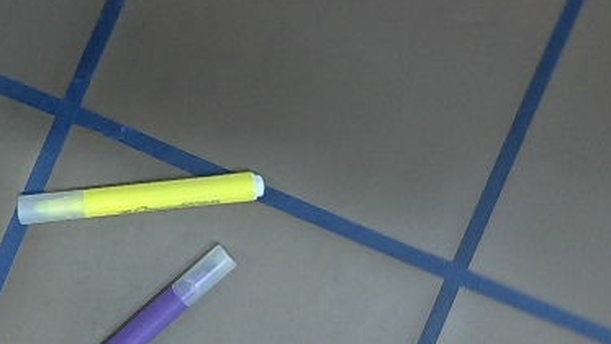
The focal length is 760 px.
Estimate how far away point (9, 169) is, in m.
0.393
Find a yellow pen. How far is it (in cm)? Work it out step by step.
Position in the image: (233, 187)
Endpoints: (17, 210), (263, 185)
Span in the image = sqrt((263 - 17)^2 + (210 - 185)^2) = 247 px
True span ≈ 12.8 cm
Depth = focal length * true span / span in the image = 760 * 12.8 / 247 = 39.4 cm
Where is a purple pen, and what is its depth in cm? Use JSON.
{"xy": [215, 264], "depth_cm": 39.9}
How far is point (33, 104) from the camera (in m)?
0.394
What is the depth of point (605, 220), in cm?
41.8
